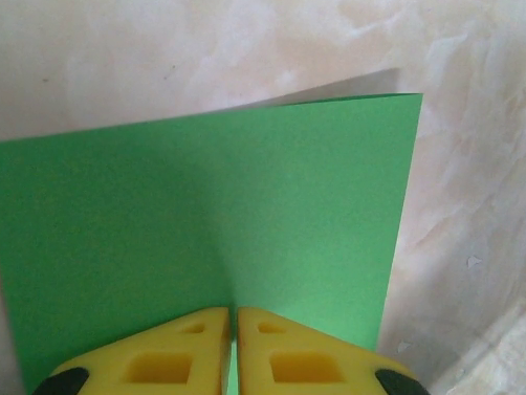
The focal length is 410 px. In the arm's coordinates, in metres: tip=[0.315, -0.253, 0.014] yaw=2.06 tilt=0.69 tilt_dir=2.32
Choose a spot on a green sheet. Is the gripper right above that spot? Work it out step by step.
Green sheet: pixel (130, 227)
Spot straight below the gripper: (227, 324)
Gap right in the image: about -0.023 m
Gap up in the image: about 0.031 m
Image right, in the arm's axes = (cos(yaw), sin(yaw)) = (cos(2.06), sin(2.06)) = (-0.470, 0.883)
Image up, in the arm's axes = (-sin(yaw), cos(yaw)) = (-0.883, -0.470)
Move = gap right * image right + gap up * image up = -0.023 * (-0.470, 0.883) + 0.031 * (-0.883, -0.470) = (-0.017, -0.035) m
Target = tip + move = (0.315, -0.253) + (-0.017, -0.035) = (0.298, -0.288) m
Length of the move = sqrt((-0.017)^2 + (-0.035)^2) = 0.039 m
Lined up (within 0.02 m)? 0.039 >= 0.02, so no
